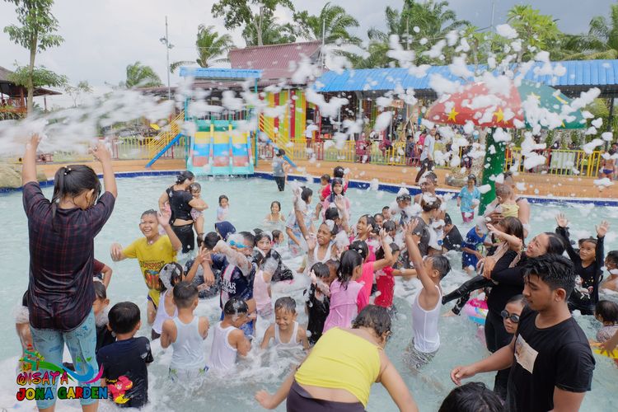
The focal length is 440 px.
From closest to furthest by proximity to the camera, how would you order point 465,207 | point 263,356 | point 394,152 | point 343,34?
point 263,356, point 465,207, point 394,152, point 343,34

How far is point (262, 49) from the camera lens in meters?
26.9

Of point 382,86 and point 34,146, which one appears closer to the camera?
point 34,146

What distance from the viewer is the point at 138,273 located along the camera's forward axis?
6.50 metres

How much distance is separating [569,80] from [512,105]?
32.2 feet

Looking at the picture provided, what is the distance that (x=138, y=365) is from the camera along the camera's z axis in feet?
9.71

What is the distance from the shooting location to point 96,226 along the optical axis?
234cm

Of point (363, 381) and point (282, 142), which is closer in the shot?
point (363, 381)

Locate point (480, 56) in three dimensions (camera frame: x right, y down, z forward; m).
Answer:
(5.59, -4.87, 14.45)

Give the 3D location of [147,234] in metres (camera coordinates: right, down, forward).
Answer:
(-1.50, 0.26, 4.10)

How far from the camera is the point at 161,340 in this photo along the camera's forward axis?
3393 mm

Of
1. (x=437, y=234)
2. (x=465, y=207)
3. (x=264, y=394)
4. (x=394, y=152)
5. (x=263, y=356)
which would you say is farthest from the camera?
(x=394, y=152)

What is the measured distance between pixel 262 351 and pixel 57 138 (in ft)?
12.8

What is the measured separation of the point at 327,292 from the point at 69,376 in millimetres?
1944

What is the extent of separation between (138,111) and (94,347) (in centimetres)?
600

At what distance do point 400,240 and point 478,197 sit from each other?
3055 millimetres

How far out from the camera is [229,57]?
27984mm

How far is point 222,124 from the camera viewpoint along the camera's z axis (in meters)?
16.6

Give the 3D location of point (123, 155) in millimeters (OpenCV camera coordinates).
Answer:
(-8975, -2448, 21453)

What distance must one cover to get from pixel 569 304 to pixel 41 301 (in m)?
4.14

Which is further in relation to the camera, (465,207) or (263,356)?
(465,207)

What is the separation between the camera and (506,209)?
209 inches

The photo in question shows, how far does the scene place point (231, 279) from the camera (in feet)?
13.0
